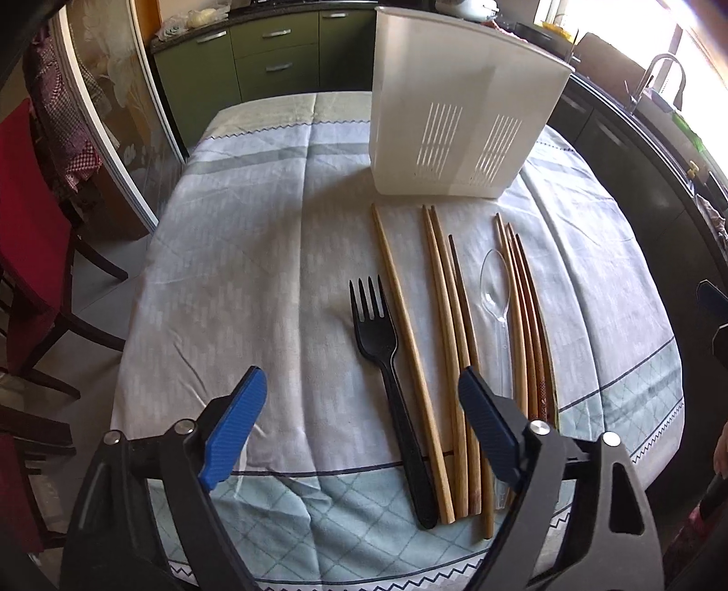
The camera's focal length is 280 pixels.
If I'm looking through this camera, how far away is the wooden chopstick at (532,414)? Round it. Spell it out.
fifteen centimetres
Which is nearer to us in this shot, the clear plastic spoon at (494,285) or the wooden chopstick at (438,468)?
the wooden chopstick
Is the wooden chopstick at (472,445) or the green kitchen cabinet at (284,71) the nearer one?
the wooden chopstick
